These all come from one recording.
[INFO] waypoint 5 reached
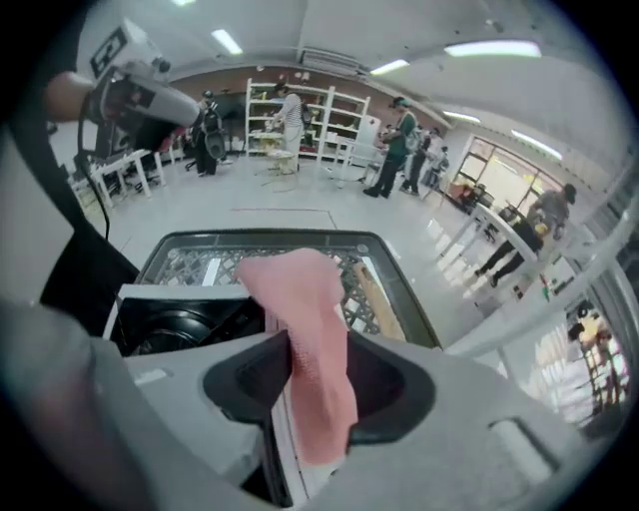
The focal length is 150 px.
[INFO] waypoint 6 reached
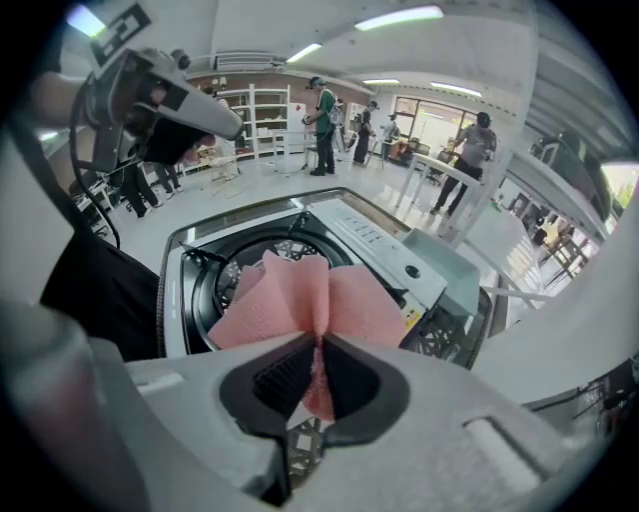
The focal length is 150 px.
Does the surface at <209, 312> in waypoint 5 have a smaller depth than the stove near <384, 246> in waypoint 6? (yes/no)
Yes.

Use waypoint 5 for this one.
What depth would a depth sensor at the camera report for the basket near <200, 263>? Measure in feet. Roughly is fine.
1

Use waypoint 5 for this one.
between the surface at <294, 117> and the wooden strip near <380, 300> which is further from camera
surface at <294, 117>

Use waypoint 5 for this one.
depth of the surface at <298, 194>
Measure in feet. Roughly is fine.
7

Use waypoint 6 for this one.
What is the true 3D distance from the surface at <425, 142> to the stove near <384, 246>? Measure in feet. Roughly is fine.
18

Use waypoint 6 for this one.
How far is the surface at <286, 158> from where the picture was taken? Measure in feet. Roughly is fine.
8

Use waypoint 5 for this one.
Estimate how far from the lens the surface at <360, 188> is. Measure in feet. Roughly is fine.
8

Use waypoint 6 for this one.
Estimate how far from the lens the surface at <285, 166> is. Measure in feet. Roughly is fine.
8

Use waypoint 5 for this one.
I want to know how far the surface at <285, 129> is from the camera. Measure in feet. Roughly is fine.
7

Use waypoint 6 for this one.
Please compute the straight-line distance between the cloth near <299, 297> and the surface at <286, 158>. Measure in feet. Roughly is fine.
10

